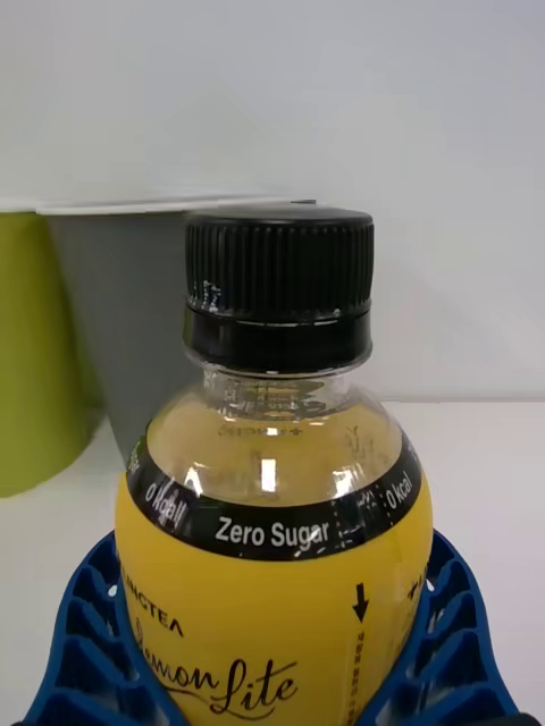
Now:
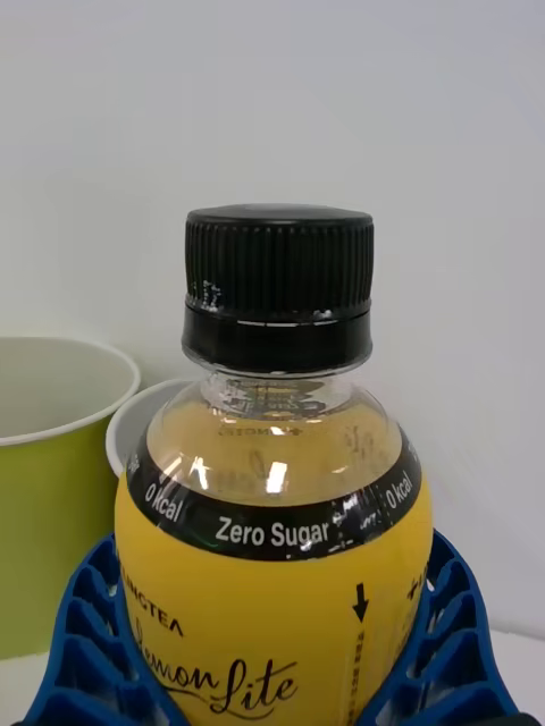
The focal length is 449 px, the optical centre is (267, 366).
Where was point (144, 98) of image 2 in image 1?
out of view
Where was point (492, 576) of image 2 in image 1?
[444, 352]
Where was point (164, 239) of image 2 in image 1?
[60, 67]
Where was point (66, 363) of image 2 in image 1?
out of view
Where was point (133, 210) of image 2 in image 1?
[20, 39]
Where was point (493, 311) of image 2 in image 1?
[382, 66]
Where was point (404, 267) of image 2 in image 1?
[293, 40]
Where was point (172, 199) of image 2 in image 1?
[56, 17]
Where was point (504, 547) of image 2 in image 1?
[448, 317]
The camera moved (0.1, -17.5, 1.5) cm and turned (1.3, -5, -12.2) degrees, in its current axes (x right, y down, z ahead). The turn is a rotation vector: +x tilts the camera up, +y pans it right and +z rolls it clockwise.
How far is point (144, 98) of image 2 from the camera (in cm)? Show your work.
In image 1: out of view, so can't triangulate
Estimated depth: about 35.8 cm
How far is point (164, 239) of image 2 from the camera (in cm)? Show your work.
In image 1: (60, 67)
Lens distortion: too large to triangulate
Estimated depth: about 39.6 cm
